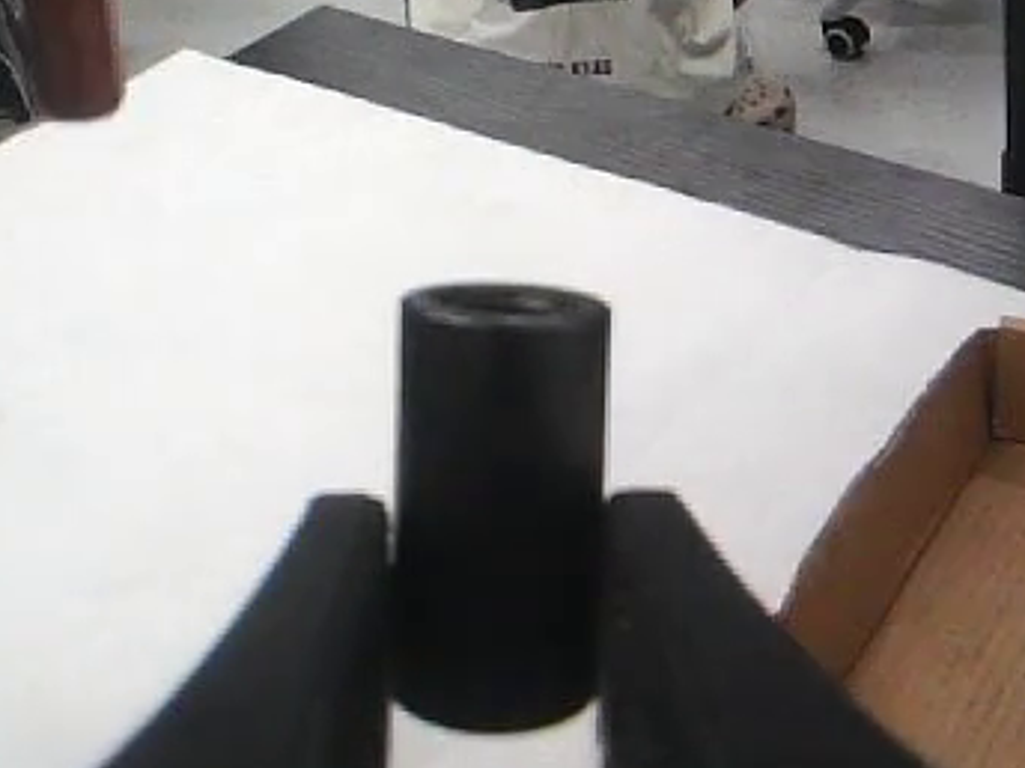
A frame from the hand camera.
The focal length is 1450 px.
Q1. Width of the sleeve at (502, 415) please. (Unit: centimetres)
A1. 1.7 centimetres.

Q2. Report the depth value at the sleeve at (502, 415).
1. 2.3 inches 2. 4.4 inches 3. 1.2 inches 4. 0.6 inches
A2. 2

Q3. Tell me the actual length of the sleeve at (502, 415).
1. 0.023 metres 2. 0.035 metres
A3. 2

